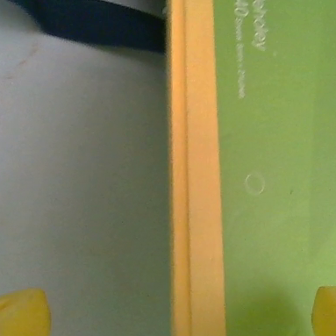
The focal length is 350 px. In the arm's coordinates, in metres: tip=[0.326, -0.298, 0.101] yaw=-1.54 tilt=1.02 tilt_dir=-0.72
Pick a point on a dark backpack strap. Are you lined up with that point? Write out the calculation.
Dark backpack strap: pixel (96, 12)
Where the gripper would land if lowered vertically: (181, 303)
Error right in the picture ≈ 0.013 m (as if seen from straight overhead; perspective puts the point's pixel left of the landing spot)
Error up in the picture ≈ 0.134 m
Picture right, in the arm's axes = (cos(yaw), sin(yaw)) = (cos(-1.54), sin(-1.54)) = (0.031, -1.000)
Picture up, in the arm's axes = (-sin(yaw), cos(yaw)) = (1.000, 0.031)
Move = error right · picture right + error up · picture up = 0.013 · (0.031, -1.000) + 0.134 · (1.000, 0.031) = (0.134, -0.009) m
Goal = tip + move = (0.326, -0.298) + (0.134, -0.009) = (0.460, -0.307) m
Distance to move = √(0.134² + (-0.009)²) = 0.134 m
Lined up (within 0.02 m)? 0.134 ≥ 0.02, so no
